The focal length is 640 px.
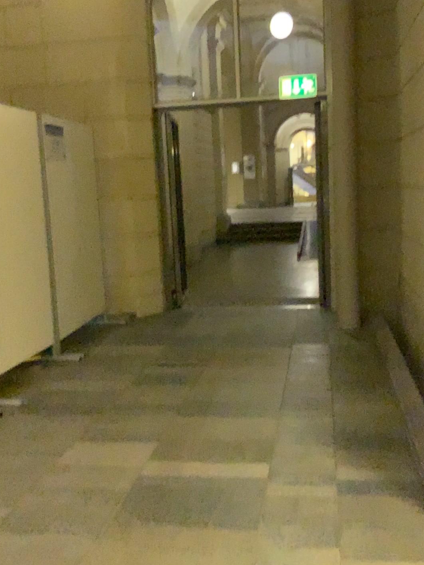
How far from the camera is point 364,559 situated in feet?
7.37

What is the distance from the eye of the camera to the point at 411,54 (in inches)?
161

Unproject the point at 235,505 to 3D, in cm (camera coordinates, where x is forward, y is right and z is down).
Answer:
(265, 10, 91)

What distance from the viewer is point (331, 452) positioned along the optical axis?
311 centimetres

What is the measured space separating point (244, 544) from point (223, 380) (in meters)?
1.97

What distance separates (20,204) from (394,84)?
292 cm

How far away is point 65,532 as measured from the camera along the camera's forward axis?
251 cm

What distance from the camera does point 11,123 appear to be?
448cm

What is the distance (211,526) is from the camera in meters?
2.50

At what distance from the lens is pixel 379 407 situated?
370 cm

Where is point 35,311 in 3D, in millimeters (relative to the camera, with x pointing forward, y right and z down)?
(4863, -1335, 218)

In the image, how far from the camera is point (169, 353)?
5.00 meters

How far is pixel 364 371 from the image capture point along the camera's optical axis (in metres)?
4.46

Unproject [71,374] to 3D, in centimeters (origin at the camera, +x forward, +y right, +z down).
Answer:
(460, -100, 65)

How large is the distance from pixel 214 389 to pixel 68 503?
1.55 metres
